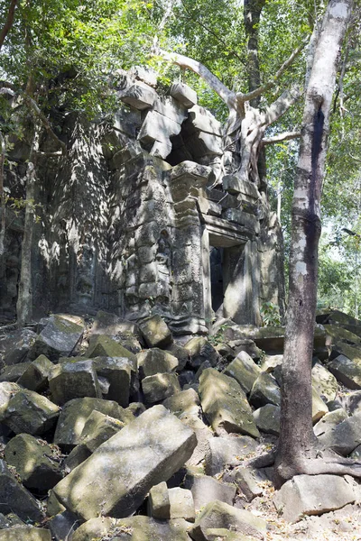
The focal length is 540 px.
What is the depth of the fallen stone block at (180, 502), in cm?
392.6
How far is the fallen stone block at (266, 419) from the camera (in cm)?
564.1
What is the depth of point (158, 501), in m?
3.680
